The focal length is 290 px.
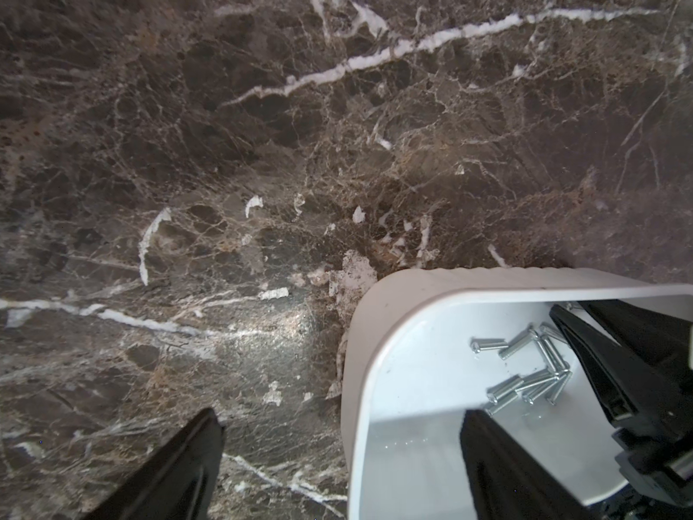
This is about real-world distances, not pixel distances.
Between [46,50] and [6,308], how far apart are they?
115 millimetres

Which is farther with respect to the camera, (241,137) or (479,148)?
(479,148)

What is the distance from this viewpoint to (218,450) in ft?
0.305

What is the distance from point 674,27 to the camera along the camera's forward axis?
199mm

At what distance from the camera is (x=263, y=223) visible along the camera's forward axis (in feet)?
0.535

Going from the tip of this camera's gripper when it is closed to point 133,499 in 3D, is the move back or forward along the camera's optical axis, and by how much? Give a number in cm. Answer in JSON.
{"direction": "back", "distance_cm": 3.6}

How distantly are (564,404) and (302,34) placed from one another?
1.023 ft

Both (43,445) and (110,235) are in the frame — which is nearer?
(110,235)

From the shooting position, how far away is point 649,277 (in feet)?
0.878

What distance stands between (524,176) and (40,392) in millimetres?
316

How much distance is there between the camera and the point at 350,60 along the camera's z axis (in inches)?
5.97

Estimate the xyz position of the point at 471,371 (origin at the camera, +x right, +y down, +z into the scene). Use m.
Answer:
(0.099, 0.083, 0.235)

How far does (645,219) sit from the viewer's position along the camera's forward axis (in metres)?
0.244

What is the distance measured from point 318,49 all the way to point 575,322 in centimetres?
23.1

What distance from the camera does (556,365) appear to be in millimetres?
250

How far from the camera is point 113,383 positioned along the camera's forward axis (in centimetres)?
16.5

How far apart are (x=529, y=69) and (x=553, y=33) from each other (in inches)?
0.91

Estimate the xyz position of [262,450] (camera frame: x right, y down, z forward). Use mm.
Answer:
(-60, 127, 206)

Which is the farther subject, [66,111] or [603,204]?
[603,204]

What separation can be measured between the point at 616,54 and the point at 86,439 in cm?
40.1

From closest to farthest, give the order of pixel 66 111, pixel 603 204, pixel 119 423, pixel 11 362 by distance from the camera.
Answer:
pixel 66 111 < pixel 11 362 < pixel 119 423 < pixel 603 204

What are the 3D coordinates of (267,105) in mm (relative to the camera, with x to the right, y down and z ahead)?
(-41, -73, 147)

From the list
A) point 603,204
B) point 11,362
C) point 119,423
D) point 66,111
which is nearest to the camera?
point 66,111

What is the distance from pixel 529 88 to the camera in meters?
0.183

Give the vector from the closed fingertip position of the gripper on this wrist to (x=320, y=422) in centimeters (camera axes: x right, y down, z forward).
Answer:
(-1.8, 6.1, 11.8)

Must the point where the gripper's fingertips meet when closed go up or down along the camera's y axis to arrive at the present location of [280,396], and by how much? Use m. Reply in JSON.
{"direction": "down", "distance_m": 0.037}

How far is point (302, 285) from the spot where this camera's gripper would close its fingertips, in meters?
0.095
